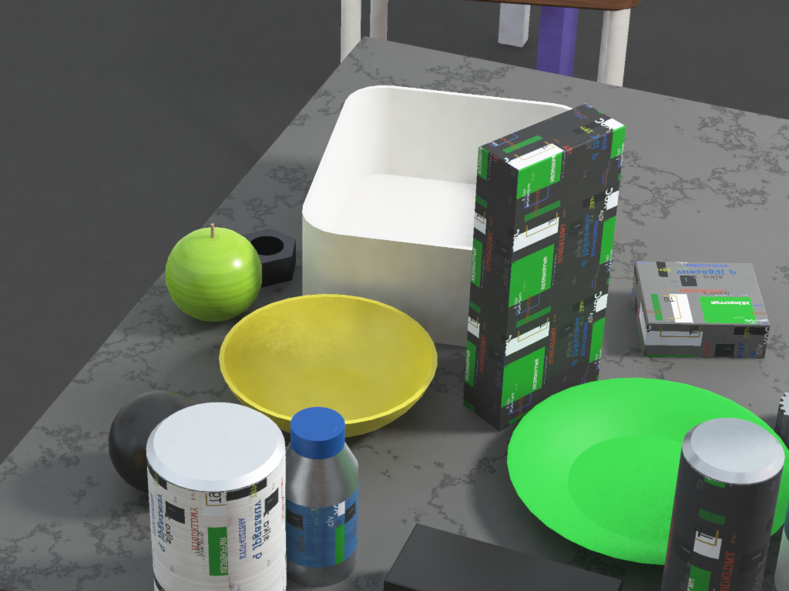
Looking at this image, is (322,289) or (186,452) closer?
(186,452)

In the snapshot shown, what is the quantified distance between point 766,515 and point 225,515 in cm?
28.2

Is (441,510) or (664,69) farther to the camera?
(664,69)

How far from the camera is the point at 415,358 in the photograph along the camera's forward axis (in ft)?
4.099

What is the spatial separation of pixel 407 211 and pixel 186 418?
41.6 cm

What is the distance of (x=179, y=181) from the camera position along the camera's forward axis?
313.2 cm

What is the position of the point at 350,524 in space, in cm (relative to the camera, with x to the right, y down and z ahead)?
(-2.4, 12.9, 109.4)

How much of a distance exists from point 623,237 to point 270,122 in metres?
1.934

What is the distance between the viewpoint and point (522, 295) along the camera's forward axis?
117.4 cm

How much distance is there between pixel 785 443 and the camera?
47.95 inches

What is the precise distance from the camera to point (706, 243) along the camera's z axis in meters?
1.411

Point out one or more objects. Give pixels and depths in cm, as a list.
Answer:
- box (541, 262): 117.1 cm
- plate (616, 462): 119.9 cm

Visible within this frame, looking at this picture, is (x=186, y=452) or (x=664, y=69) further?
(x=664, y=69)

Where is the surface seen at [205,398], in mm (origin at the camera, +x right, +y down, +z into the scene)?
(-121, 66, 1247)

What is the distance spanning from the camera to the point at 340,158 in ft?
4.591

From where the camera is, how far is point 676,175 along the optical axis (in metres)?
1.488

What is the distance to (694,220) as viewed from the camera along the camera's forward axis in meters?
1.436

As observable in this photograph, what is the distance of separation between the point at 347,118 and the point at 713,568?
511 millimetres
